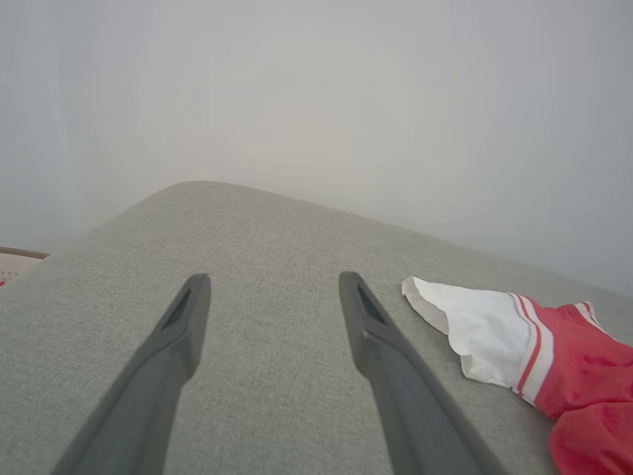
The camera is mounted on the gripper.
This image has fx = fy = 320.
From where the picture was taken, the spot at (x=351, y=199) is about 651 millimetres away.
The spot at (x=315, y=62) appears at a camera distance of 533 millimetres.
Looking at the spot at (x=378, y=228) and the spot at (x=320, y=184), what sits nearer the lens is the spot at (x=378, y=228).
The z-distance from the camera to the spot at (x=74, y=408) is 186 millimetres.
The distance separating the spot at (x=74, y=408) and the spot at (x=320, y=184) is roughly 527 millimetres.
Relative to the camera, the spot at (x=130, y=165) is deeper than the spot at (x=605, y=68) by 169 millimetres.
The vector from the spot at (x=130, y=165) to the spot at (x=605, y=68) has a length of 873 millimetres.
